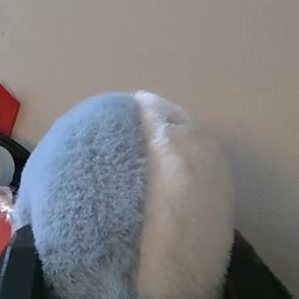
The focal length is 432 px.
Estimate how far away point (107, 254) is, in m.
0.09
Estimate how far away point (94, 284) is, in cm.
8.9
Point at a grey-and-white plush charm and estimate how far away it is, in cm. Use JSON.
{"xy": [123, 197], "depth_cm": 9.2}
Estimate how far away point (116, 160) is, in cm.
9.6
